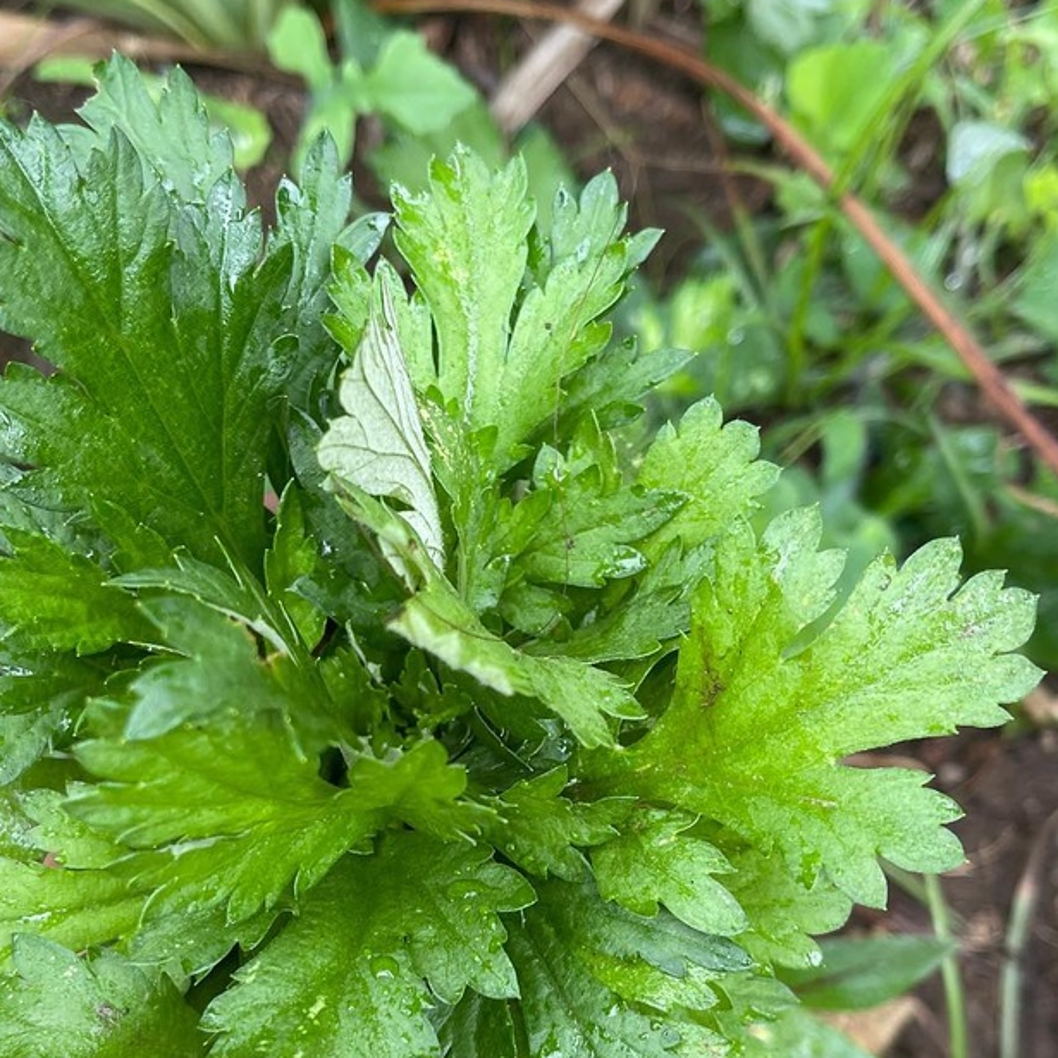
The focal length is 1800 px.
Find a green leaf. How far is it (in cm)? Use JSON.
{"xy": [145, 326], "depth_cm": 21.4}
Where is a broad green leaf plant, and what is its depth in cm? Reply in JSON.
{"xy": [362, 723], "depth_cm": 22.3}
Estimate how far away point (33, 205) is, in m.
0.210
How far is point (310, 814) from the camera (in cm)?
20.8
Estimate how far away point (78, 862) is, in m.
0.220
